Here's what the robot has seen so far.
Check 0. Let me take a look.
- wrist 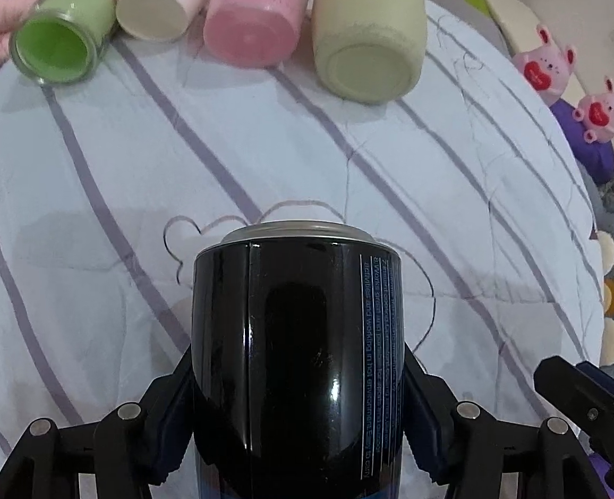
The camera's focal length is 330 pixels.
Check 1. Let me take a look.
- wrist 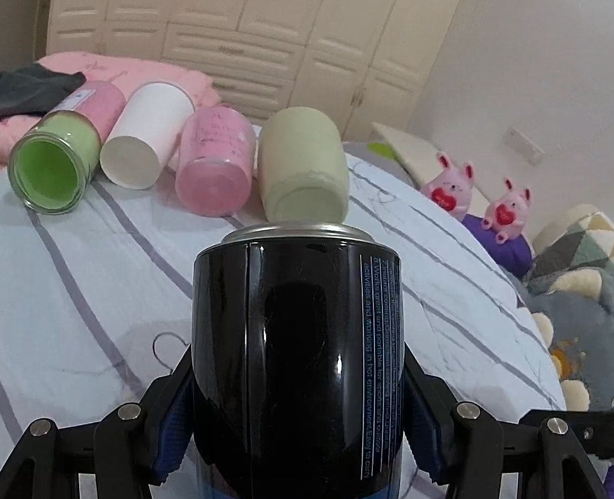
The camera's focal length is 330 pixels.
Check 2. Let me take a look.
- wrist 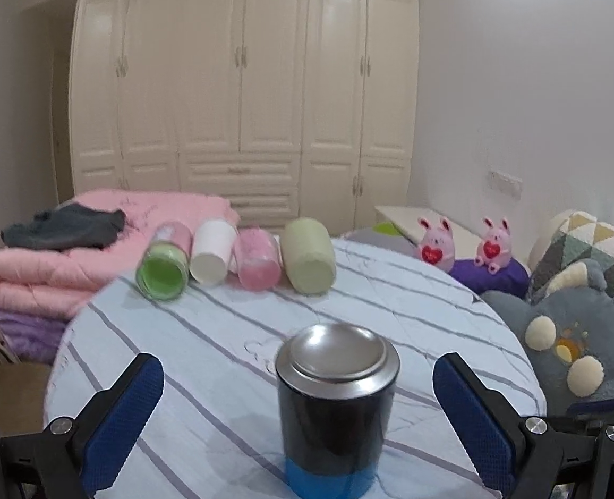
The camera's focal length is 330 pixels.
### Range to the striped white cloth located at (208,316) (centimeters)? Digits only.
36.6

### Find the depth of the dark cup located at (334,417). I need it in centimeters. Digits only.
13.6

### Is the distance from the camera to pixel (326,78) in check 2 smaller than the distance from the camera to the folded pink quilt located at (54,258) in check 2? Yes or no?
No

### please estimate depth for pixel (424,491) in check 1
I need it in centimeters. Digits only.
12.3

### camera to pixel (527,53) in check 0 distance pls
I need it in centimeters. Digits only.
41.7

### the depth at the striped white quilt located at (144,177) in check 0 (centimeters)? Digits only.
14.7

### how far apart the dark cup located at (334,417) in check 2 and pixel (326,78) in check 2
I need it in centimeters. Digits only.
212.4

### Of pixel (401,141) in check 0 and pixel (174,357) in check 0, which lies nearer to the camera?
pixel (174,357) in check 0

